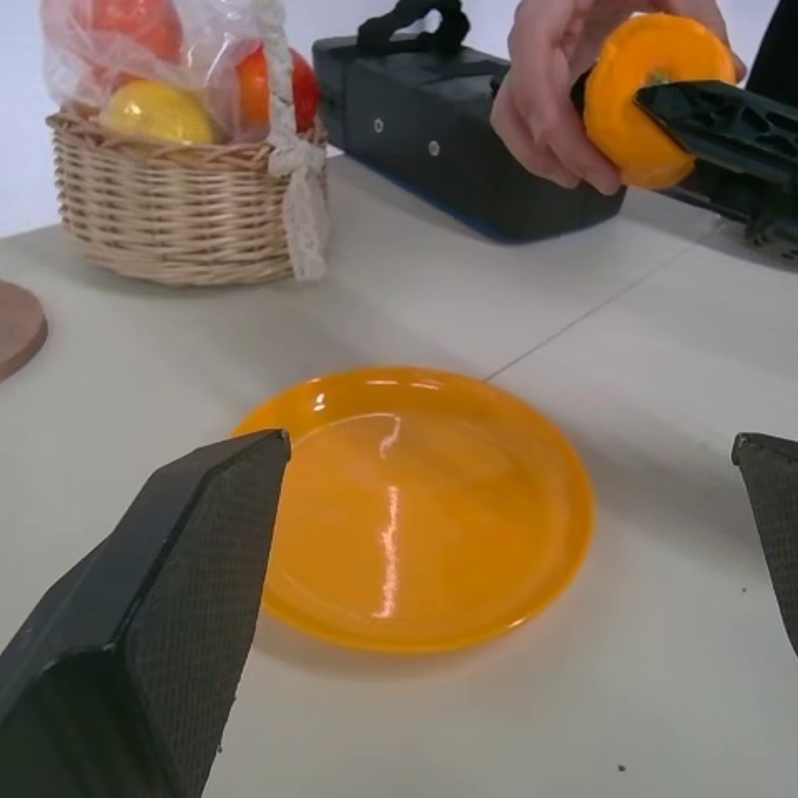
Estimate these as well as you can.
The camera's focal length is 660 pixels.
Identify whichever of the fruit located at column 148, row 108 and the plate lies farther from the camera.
The fruit
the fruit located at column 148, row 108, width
1.4 in
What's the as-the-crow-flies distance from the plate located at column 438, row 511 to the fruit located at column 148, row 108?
13.0 in
